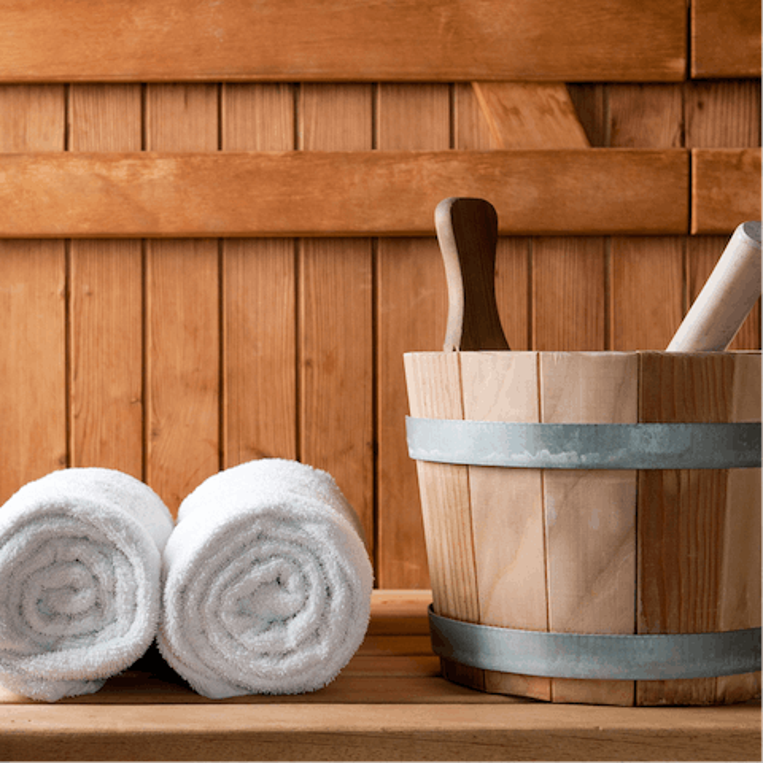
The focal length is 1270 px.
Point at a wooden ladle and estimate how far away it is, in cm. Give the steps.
Position in the image: (469, 274)
Edges: (463, 199), (477, 348)
Apparent span = √((477 - 463)² + (348 - 199)²) = 150 px
Physical span ≈ 9.7 cm
Depth = focal length · physical span / apparent span = 1270 · 9.7 / 150 = 82.1 cm
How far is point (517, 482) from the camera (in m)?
0.73
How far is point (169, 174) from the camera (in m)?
0.96
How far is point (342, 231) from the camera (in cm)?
96.2
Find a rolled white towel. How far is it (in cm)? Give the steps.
Position in the image: (266, 580)
Edges: (234, 695), (298, 463)
Apparent span = √((298 - 234)² + (695 - 463)²) = 241 px
Physical span ≈ 14.0 cm
Depth = focal length · physical span / apparent span = 1270 · 14.0 / 241 = 73.8 cm
